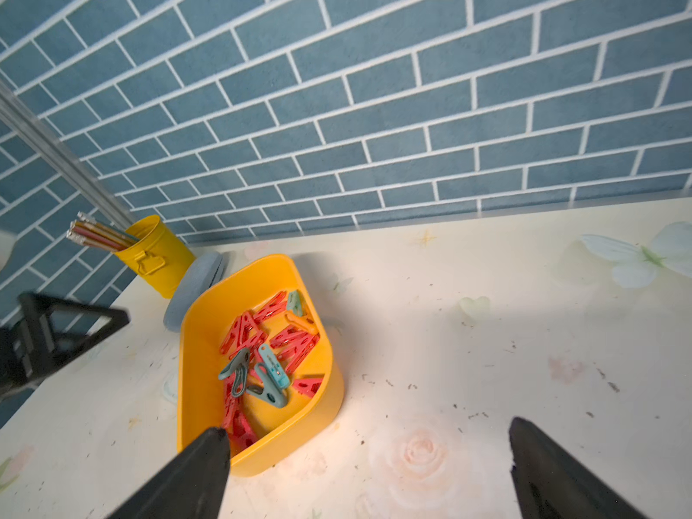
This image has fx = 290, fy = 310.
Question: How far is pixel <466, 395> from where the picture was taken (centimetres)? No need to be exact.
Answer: Roughly 28 centimetres.

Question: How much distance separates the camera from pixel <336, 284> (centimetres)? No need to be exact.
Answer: Roughly 45 centimetres.

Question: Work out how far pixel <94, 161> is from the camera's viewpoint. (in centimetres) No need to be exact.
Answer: Roughly 64 centimetres.

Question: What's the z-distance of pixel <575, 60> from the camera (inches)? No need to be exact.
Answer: Roughly 12 inches.

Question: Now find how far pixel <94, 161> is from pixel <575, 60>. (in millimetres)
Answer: Roughly 841 millimetres.

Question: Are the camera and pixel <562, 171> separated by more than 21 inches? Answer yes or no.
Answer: No.

